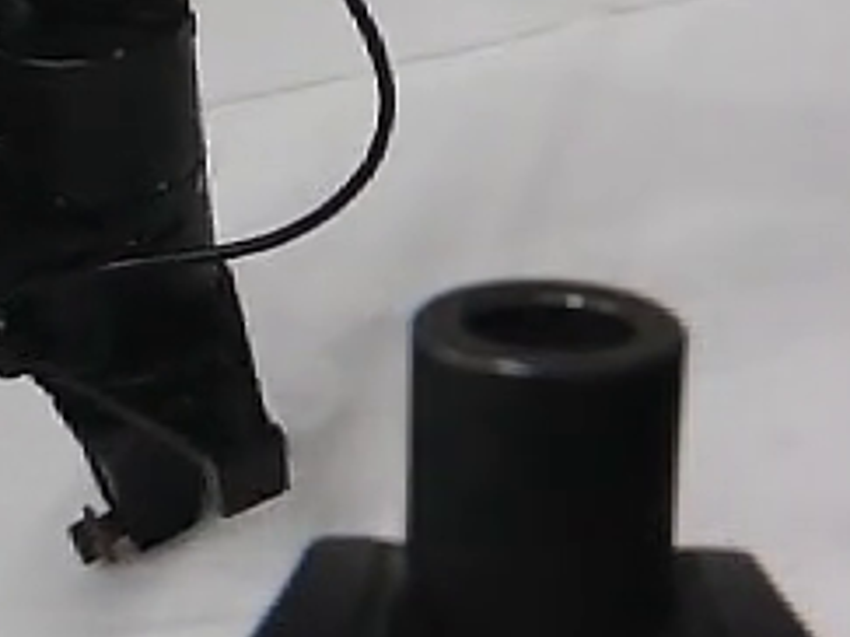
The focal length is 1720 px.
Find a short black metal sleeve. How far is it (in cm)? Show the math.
Position in the image: (547, 390)
Opposite edges: (410, 567), (668, 576)
Apparent size = √((668 - 410)² + (576 - 567)²) = 258 px
Actual size ≈ 1.6 cm
Distance from the camera = focal length × actual size / apparent size = 1720 × 1.6 / 258 = 10.7 cm
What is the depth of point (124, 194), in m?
0.45
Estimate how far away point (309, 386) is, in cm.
58.3
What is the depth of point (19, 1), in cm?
41.5
